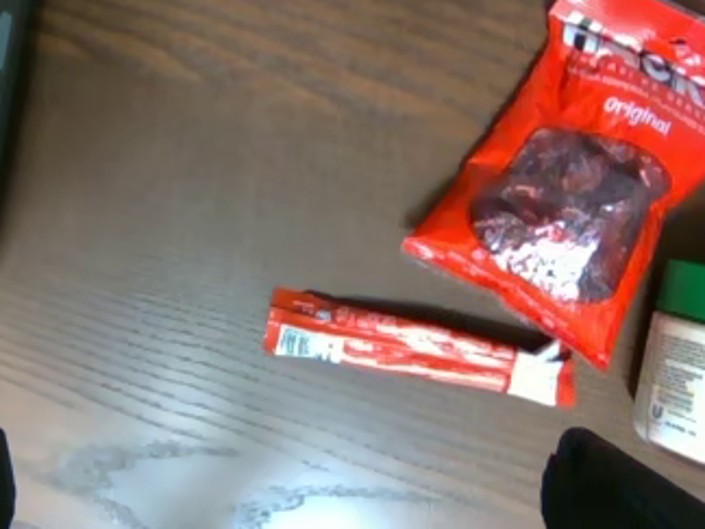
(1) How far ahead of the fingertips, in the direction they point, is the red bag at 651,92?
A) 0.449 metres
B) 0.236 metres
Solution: B)
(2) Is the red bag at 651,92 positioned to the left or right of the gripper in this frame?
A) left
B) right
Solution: B)
